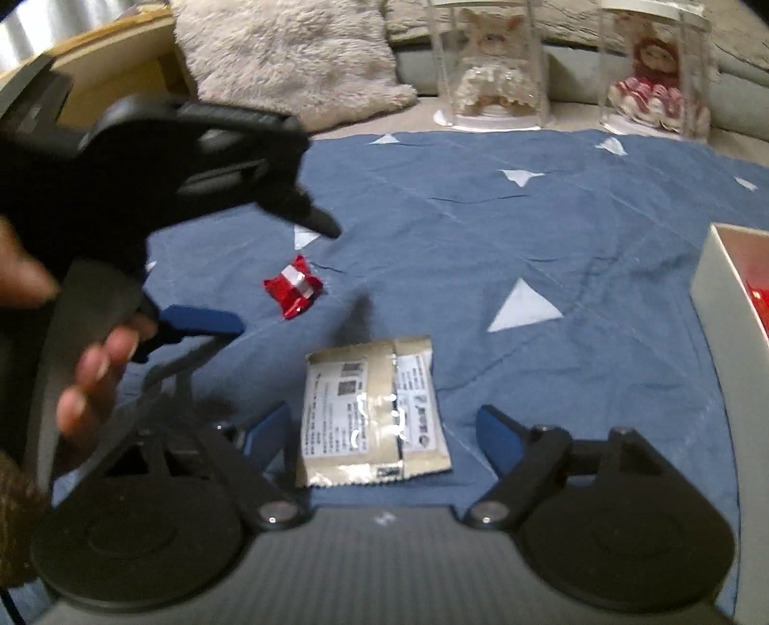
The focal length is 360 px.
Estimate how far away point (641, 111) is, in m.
0.333
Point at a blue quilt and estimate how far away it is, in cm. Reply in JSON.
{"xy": [529, 231], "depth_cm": 23.0}
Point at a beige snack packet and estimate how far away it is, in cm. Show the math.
Position in the image: (373, 416)
Opposite edges: (300, 425), (436, 402)
Span in the image = sqrt((436 - 300)**2 + (425 - 402)**2) = 138 px
Real span ~ 6.5 cm
Depth = focal length * real span / span in the image = 360 * 6.5 / 138 = 17.0 cm
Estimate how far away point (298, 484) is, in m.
0.144
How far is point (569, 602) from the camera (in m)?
0.034
